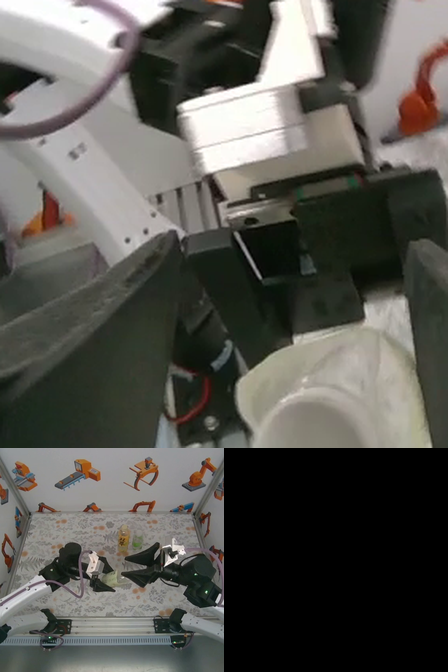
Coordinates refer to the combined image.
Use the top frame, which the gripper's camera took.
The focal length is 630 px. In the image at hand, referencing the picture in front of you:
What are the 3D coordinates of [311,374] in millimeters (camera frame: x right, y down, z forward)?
(27, 45, 190)

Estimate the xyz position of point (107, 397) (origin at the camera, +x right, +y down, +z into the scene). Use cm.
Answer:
(-1.7, 2.5, 9.7)

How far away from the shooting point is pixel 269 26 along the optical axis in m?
0.293

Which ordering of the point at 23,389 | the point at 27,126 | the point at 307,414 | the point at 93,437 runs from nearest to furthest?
1. the point at 23,389
2. the point at 93,437
3. the point at 307,414
4. the point at 27,126

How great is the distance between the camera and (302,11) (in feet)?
0.679

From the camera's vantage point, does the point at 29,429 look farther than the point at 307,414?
No

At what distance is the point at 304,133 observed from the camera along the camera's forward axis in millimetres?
208

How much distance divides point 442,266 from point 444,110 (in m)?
0.872

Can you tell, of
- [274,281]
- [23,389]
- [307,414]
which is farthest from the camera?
[274,281]

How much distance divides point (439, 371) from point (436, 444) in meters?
0.015

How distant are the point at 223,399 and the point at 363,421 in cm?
49.3

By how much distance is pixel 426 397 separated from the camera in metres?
0.123

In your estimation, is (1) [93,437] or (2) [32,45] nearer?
(1) [93,437]

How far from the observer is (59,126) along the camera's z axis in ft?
1.640

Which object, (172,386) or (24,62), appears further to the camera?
(172,386)

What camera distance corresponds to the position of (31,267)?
89.8 cm

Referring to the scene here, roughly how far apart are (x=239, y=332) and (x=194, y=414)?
1.256 ft

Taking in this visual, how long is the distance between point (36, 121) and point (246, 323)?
0.318 meters

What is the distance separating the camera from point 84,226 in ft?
1.881

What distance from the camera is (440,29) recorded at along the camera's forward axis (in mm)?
831

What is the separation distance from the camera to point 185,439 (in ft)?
2.023

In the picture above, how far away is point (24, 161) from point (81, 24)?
190 millimetres

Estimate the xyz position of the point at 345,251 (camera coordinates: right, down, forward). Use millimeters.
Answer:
(52, 12, 267)
